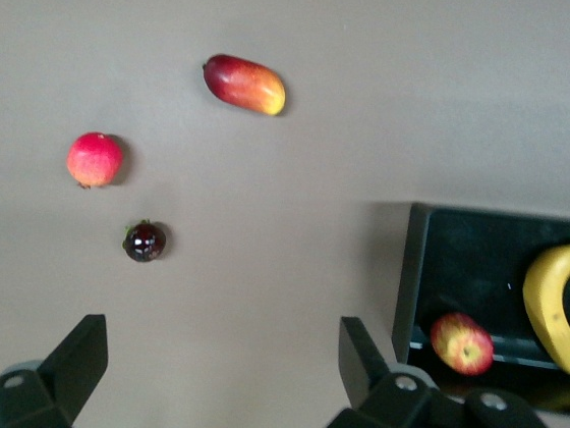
After a 180-degree roll of the camera about its lens axis, is the red-and-yellow mango-like fruit at (244,85) pictured to the right or left of the pinkish-red round fruit at (95,158)?
left
To stop the pinkish-red round fruit at (95,158) from being pushed sideways into the red-and-yellow mango-like fruit at (244,85), which side of the pinkish-red round fruit at (95,158) should a stopper go on, right or left, as the camera sees it?
right
